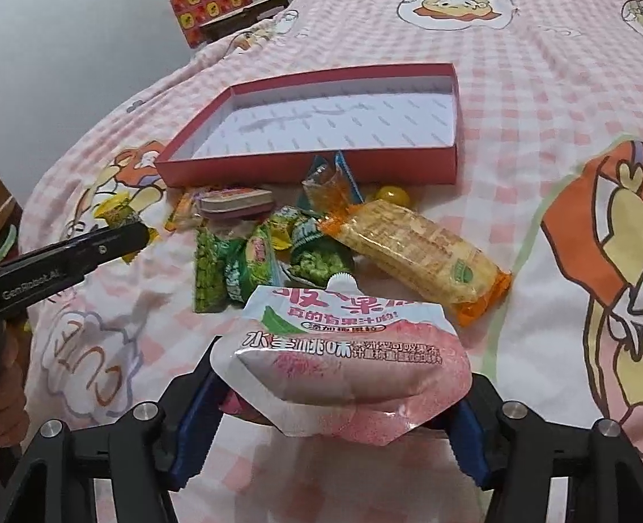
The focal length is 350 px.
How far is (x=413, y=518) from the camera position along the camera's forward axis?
0.107 metres

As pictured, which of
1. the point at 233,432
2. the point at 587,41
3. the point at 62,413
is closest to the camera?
the point at 233,432

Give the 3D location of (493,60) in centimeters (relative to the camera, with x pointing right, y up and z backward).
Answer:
(22.6, 26.6, -36.5)

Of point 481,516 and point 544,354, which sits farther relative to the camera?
point 544,354

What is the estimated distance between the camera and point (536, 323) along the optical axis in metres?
0.155

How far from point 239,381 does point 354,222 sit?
129mm

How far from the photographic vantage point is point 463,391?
8.1cm

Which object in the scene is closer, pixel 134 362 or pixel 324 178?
pixel 134 362

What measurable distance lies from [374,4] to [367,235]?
0.753 metres

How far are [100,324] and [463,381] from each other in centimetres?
26.0

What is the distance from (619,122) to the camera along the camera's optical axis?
0.195 meters

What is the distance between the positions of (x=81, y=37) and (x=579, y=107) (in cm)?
201.1

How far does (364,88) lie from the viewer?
353 millimetres

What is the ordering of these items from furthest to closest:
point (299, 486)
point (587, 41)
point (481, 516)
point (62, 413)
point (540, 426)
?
1. point (587, 41)
2. point (62, 413)
3. point (299, 486)
4. point (481, 516)
5. point (540, 426)

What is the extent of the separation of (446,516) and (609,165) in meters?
0.247

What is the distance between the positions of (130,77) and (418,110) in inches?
74.93

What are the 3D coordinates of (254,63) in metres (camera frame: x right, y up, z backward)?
(-0.134, 0.383, -0.592)

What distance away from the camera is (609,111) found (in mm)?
207

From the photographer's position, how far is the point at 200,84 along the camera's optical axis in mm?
595

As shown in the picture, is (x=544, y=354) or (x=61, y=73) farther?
(x=61, y=73)

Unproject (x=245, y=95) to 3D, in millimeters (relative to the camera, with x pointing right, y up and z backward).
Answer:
(-101, 214, -408)

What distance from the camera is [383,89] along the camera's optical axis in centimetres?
34.5

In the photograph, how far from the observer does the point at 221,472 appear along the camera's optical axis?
13.9cm
